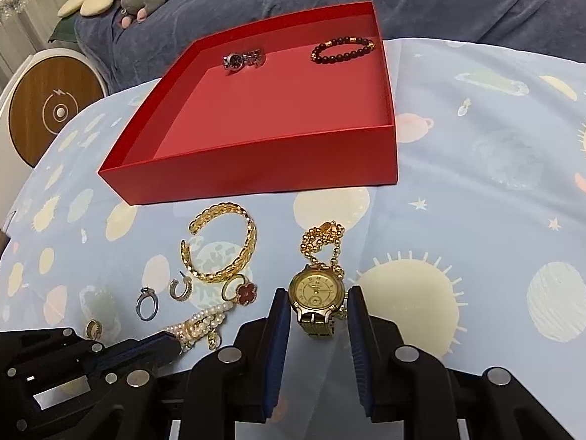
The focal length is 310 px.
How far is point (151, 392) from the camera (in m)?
0.061
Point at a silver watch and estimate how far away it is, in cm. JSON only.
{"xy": [243, 60], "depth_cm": 34.6}
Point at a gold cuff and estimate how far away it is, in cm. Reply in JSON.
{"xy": [221, 249], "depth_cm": 20.3}
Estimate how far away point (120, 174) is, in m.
0.214
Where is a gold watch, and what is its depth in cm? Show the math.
Position in the image: (316, 292)
Edges: (291, 279), (343, 279)
Size in pixels = 343 − 291 = 52 px
Physical size ≈ 2.1 cm
Depth = focal length × physical size ÷ size in pixels = 310 × 2.1 ÷ 52 = 12.5 cm
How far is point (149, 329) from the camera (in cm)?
18.0
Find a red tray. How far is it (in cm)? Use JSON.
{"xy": [267, 152], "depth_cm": 18.3}
